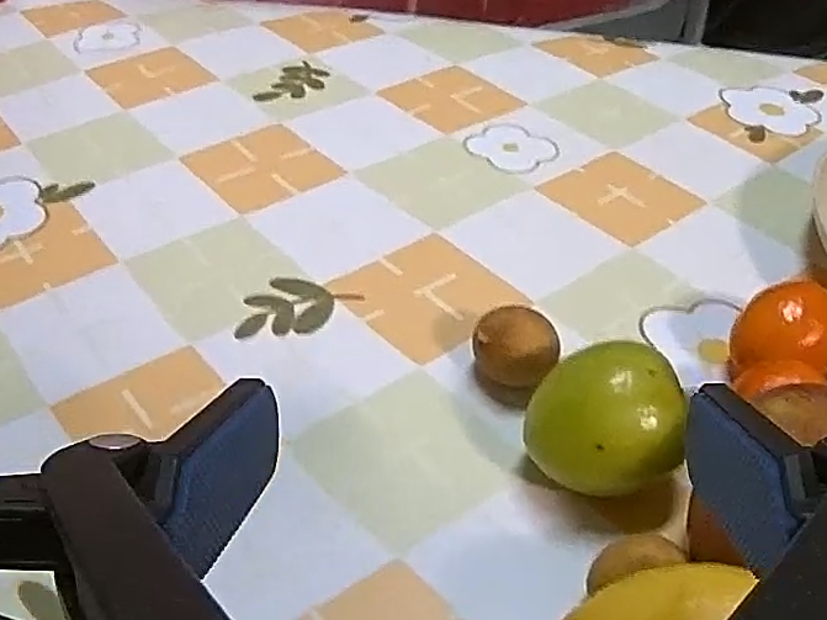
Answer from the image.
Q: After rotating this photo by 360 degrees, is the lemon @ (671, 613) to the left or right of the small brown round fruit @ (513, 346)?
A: Right.
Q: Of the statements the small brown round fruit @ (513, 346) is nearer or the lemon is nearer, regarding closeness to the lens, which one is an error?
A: The small brown round fruit is nearer.
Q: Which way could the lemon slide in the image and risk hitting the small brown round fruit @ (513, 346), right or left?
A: Left.
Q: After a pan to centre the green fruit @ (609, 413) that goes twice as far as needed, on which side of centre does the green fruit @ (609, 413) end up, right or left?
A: Left.
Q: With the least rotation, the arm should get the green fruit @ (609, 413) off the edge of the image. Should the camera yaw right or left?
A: Left.
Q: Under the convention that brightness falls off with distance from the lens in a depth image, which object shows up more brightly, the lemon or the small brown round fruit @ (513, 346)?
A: The lemon.
